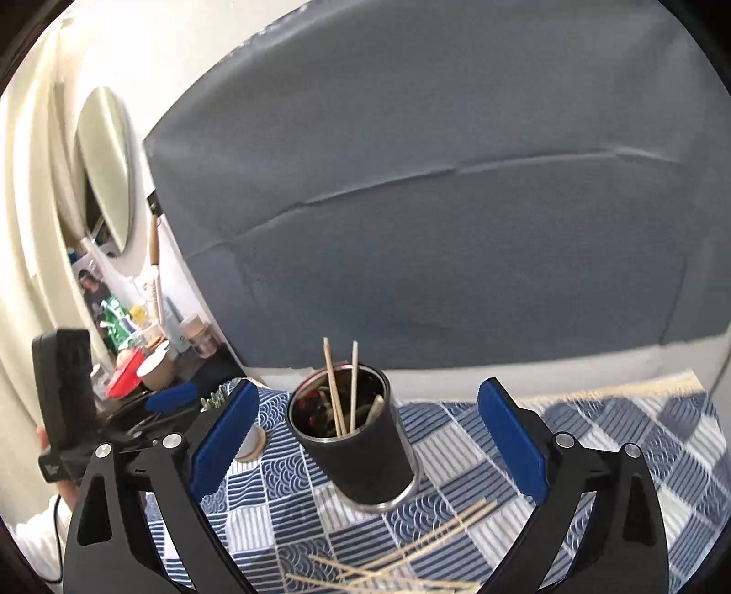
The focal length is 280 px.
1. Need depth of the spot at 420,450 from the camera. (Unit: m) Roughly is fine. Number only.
0.34
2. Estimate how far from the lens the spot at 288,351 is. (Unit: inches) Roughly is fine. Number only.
22
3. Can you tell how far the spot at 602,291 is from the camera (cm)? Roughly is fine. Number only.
28
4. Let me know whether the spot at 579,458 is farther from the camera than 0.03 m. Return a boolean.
true
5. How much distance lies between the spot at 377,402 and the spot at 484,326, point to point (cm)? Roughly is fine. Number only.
22
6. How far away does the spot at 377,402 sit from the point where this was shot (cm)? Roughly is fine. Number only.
24
